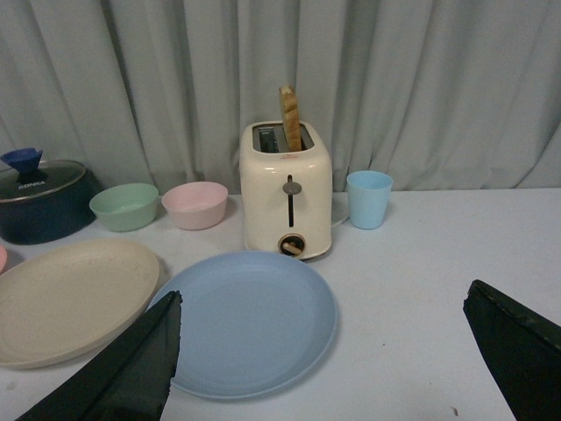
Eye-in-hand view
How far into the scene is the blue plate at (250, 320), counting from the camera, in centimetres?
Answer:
42.6 cm
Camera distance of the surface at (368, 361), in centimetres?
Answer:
37.7 cm
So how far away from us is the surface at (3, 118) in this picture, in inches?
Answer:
24.0 in
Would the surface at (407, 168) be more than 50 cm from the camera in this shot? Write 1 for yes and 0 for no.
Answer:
1
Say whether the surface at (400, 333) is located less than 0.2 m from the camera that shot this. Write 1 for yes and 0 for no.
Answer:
0
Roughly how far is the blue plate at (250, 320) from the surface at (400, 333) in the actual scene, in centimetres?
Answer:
17.9 cm
